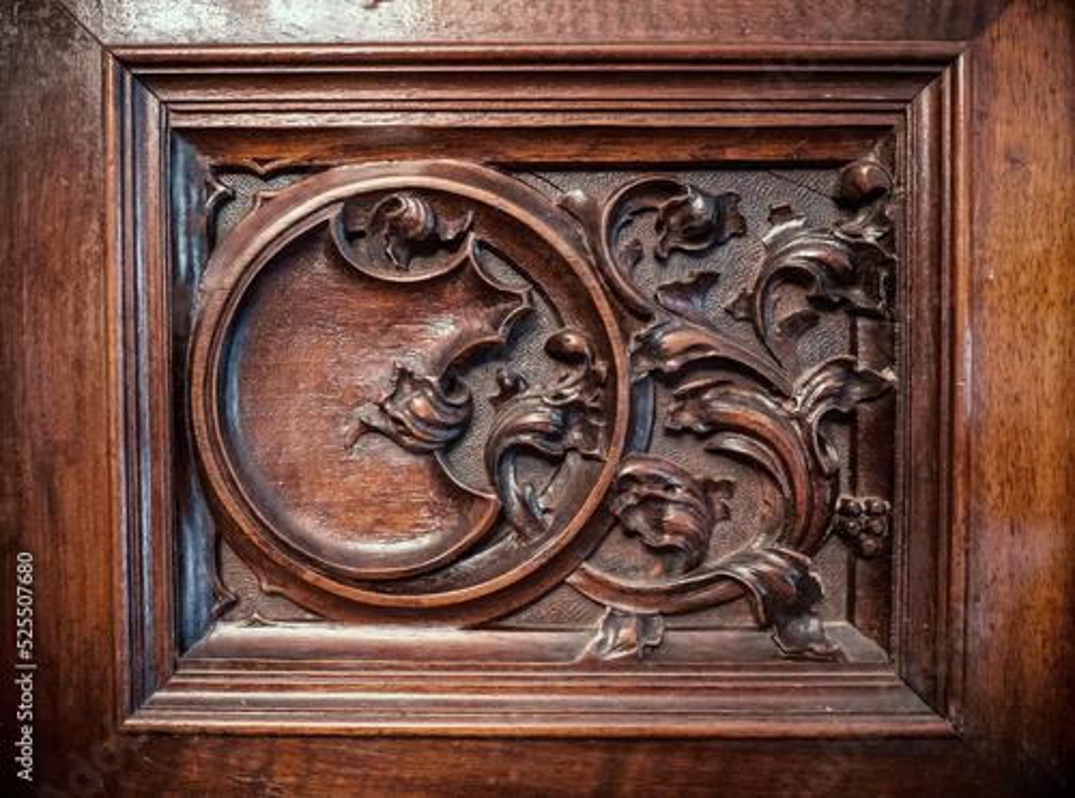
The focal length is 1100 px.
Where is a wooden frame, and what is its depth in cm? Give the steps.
Pixel: (551, 102)
Edges: (119, 360), (957, 353)
Size in the image = sqrt((957 - 119)^2 + (360 - 353)^2) = 838 px
Physical size ≈ 39.4 cm
Distance from the camera = focal length * physical size / size in the image = 1100 * 39.4 / 838 = 51.7 cm
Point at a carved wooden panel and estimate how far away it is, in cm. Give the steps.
Pixel: (532, 394)
Edges: (132, 362), (932, 446)
Size in the image = sqrt((932 - 132)^2 + (446 - 362)^2) = 804 px
Physical size ≈ 38.6 cm
Distance from the camera = focal length * physical size / size in the image = 1100 * 38.6 / 804 = 52.8 cm
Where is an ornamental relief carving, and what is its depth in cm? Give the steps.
Pixel: (542, 394)
Edges: (194, 388), (884, 394)
Size in the image = sqrt((884 - 194)^2 + (394 - 388)^2) = 690 px
Physical size ≈ 33.3 cm
Distance from the camera = focal length * physical size / size in the image = 1100 * 33.3 / 690 = 53.1 cm
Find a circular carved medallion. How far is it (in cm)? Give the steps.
Pixel: (405, 390)
Edges: (357, 166), (456, 618)
Size in the image = sqrt((456 - 357)^2 + (618 - 166)^2) = 463 px
Physical size ≈ 22.4 cm
Distance from the camera = focal length * physical size / size in the image = 1100 * 22.4 / 463 = 53.2 cm
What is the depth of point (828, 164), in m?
0.527
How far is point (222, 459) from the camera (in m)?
0.528
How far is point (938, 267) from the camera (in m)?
0.515
